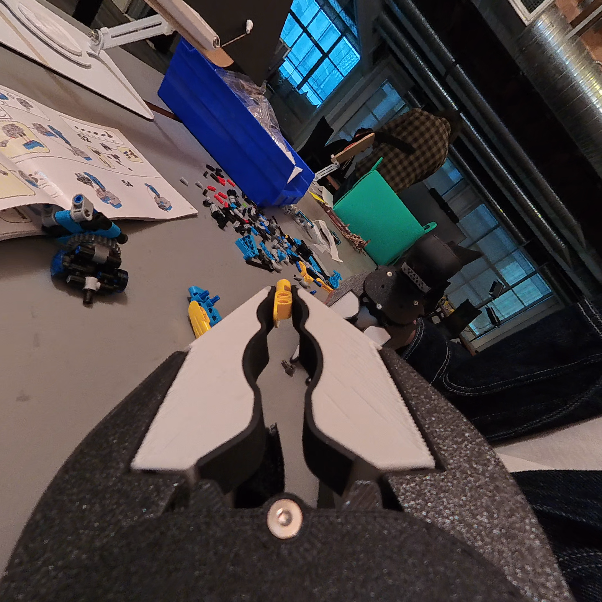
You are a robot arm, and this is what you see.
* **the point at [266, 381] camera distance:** 269 millimetres
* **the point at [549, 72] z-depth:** 2954 millimetres
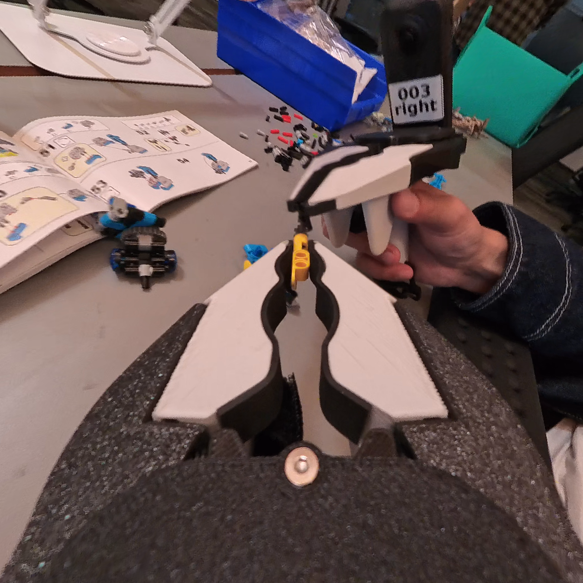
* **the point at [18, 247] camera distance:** 169 millimetres
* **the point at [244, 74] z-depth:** 527 millimetres
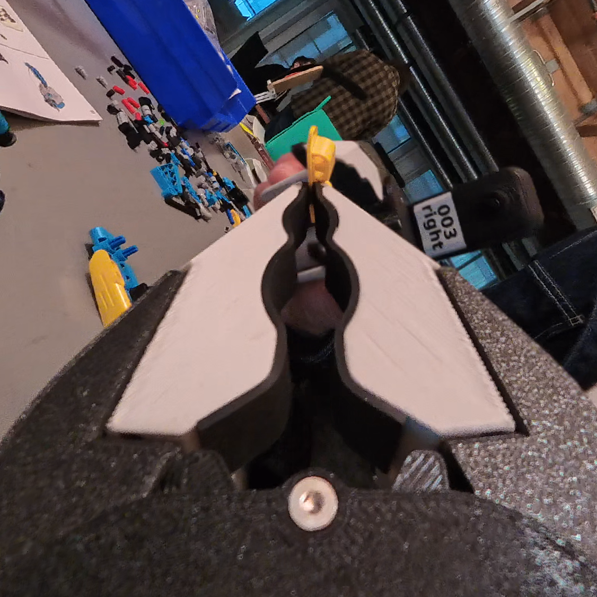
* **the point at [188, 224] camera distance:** 393 millimetres
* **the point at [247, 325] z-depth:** 83 millimetres
